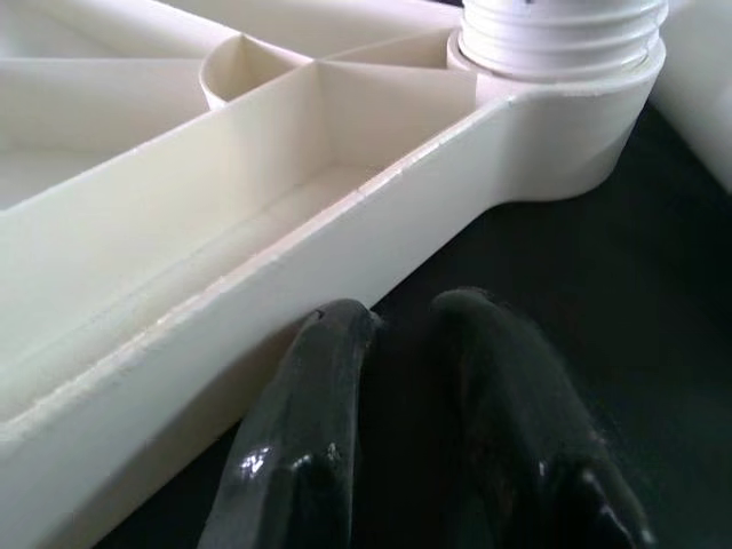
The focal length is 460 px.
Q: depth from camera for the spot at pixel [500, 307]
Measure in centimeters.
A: About 8.1 cm.
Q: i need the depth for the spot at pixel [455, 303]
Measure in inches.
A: 3.4 in.
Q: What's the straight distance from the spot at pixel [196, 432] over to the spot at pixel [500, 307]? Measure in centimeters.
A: 6.0 cm or so.
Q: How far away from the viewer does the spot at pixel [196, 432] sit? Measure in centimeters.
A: It's roughly 8.4 cm from the lens.
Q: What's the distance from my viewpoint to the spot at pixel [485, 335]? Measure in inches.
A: About 2.9 in from the camera.
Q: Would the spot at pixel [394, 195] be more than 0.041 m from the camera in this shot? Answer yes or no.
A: Yes
